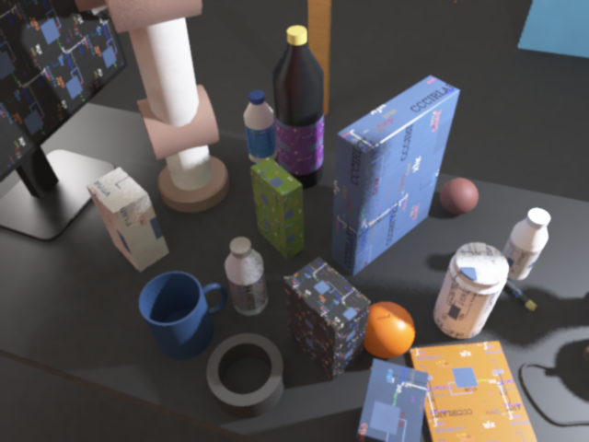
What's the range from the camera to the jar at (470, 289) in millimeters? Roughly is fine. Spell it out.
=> Six hundred sixty-eight millimetres
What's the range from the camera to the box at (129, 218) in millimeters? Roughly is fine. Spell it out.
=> Seven hundred eighty millimetres
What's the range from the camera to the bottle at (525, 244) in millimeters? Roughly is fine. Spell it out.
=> Seven hundred sixty-six millimetres
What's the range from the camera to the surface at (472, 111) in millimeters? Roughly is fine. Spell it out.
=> Two thousand three hundred sixty-eight millimetres
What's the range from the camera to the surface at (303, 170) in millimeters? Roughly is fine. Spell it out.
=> Nine hundred fifty millimetres
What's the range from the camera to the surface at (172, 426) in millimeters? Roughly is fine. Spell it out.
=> One thousand four hundred forty-eight millimetres
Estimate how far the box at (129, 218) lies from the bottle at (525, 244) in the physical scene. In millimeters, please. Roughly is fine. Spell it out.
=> Six hundred eighteen millimetres
